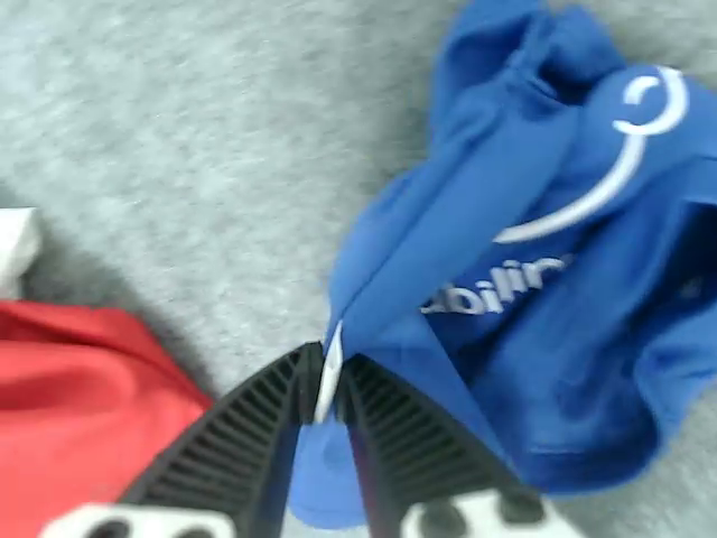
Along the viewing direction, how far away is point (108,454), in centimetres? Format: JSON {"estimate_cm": 22.1}
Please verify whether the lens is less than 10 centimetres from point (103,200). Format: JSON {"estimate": false}
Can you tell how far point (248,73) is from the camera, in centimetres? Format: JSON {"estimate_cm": 22.5}
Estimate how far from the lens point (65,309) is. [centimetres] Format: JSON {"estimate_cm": 21.8}
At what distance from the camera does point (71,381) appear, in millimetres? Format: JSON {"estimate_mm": 210}
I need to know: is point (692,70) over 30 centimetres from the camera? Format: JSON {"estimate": false}
